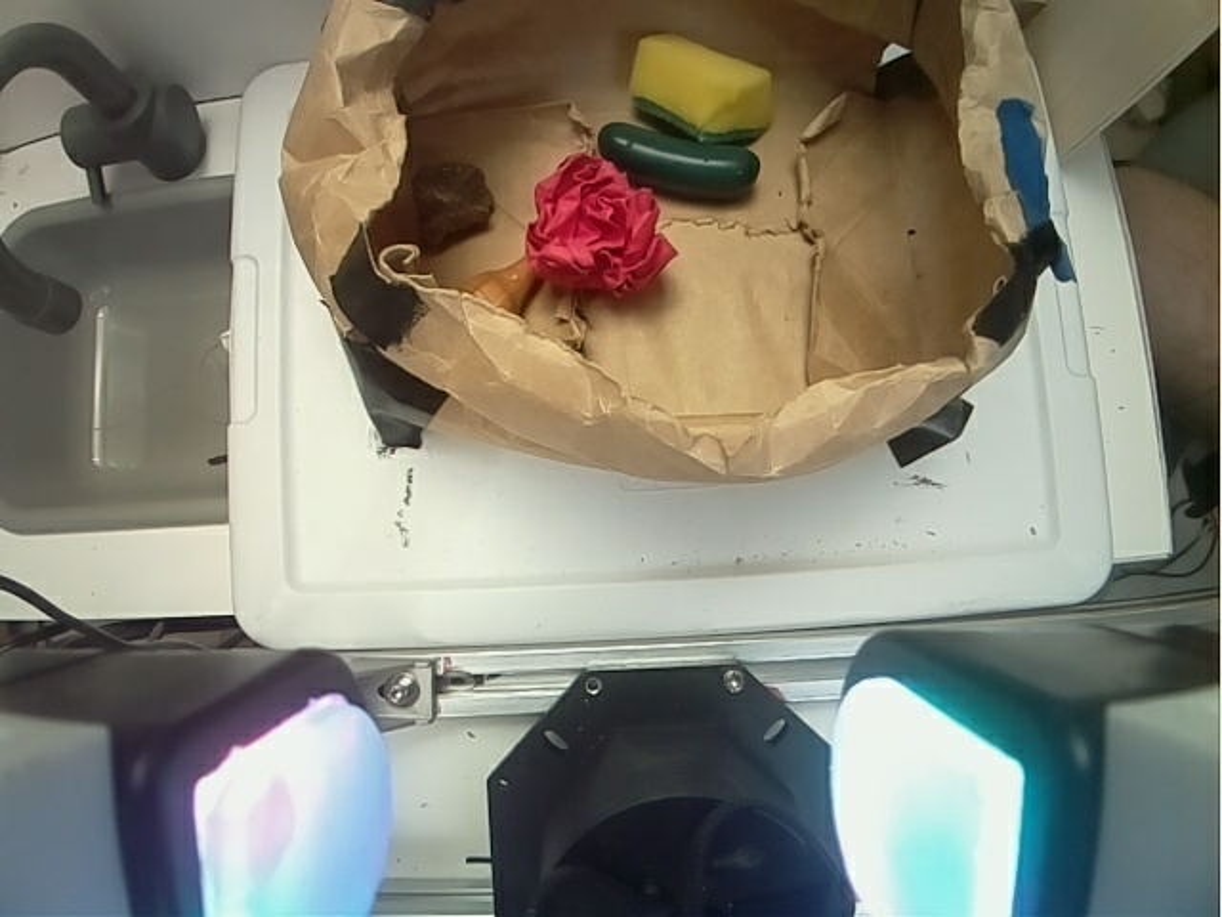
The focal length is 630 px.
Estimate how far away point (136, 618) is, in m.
0.319
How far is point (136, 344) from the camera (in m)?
0.390
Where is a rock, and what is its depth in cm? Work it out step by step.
Position in the image: (453, 201)
Edge pixels: (416, 211), (494, 201)
Span in the image = √((494 - 416)² + (211 - 201)²) = 79 px
Real span ≈ 3.7 cm
Distance = focal length · real span / span in the image = 630 · 3.7 / 79 = 29.5 cm
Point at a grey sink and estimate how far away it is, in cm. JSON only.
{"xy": [105, 373], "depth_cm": 38.8}
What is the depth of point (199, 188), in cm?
33.0
